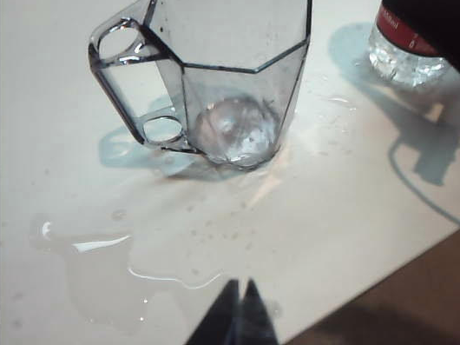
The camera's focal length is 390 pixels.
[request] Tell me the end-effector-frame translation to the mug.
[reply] 2 centimeters left, 2 centimeters up and 10 centimeters forward.
